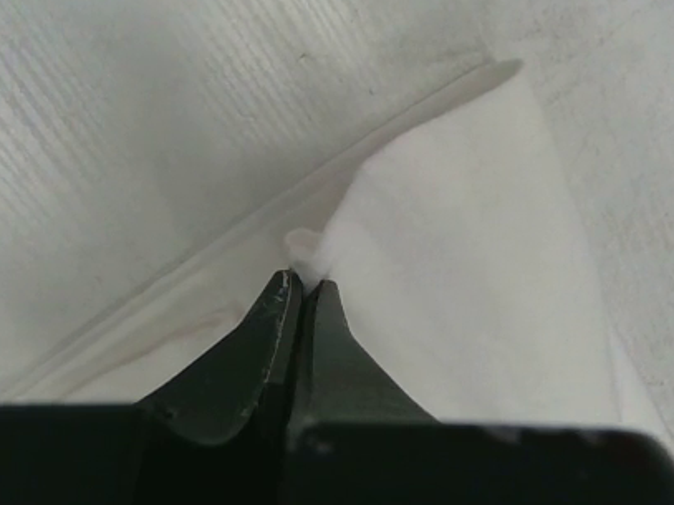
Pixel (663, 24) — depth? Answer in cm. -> It's 20.5 centimetres away.
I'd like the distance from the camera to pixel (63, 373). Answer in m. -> 0.197 metres or so.
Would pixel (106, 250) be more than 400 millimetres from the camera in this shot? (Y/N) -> N.
